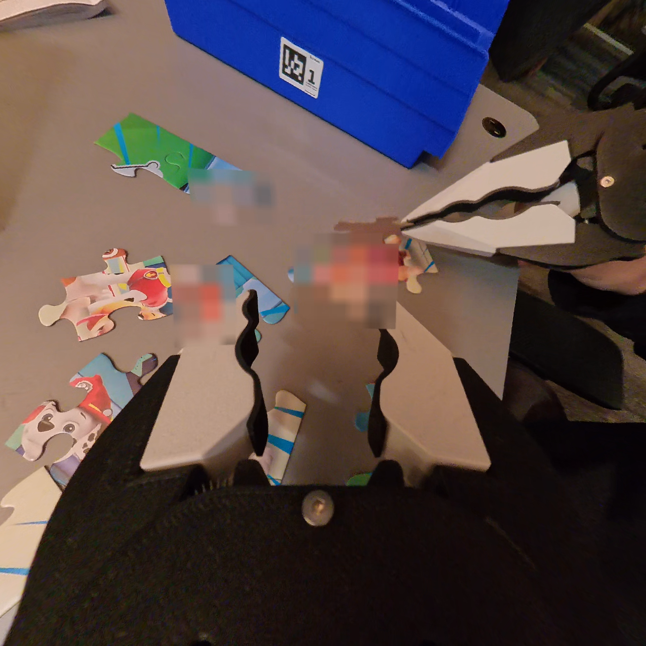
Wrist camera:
Between the grey table seen at (x=70, y=104) and the point at (x=273, y=368), the object deeper in the scene is the grey table seen at (x=70, y=104).
Seen from the camera, the blue bin seen at (x=350, y=70) lies at a depth of twenty-two centimetres.
The camera sees the point at (x=614, y=580) at a depth of sixteen centimetres.
Going straight from the blue bin seen at (x=350, y=70) to the point at (x=303, y=56) covers four centimetres.
The grey table seen at (x=70, y=104) lies at a distance from the point at (x=38, y=518) of about twenty-eight centimetres.
